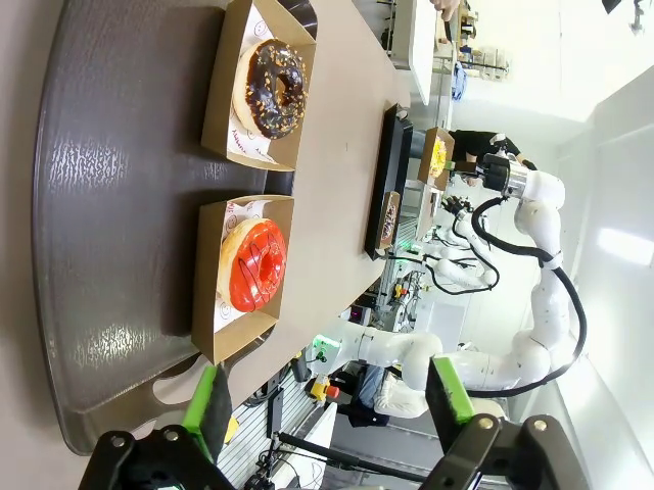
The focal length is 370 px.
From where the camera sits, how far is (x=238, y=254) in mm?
312

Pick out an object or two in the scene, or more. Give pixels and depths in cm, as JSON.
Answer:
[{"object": "red donut", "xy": [257, 265], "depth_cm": 33.7}, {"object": "chocolate donut", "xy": [274, 89], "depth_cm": 29.5}]

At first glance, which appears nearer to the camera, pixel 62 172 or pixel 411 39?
pixel 62 172

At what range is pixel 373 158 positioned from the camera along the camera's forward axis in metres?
0.794

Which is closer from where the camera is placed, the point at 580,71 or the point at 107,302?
the point at 107,302

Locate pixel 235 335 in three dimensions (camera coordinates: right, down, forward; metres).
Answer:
(-0.091, 0.086, 0.355)

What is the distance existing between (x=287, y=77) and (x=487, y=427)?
1.016 ft

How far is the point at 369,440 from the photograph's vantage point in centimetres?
337.6

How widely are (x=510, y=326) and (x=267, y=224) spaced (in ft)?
14.960

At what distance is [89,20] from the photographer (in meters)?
0.153

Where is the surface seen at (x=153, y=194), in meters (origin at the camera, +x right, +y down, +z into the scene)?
(-0.124, -0.040, 0.245)

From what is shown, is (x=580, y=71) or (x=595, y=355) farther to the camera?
(x=580, y=71)

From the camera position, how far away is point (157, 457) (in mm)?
80

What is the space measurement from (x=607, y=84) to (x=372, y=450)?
4708 mm

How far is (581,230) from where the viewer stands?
3.239 meters

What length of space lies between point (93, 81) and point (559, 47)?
222.12 inches

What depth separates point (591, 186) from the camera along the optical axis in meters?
3.114

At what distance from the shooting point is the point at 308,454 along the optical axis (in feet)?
3.699
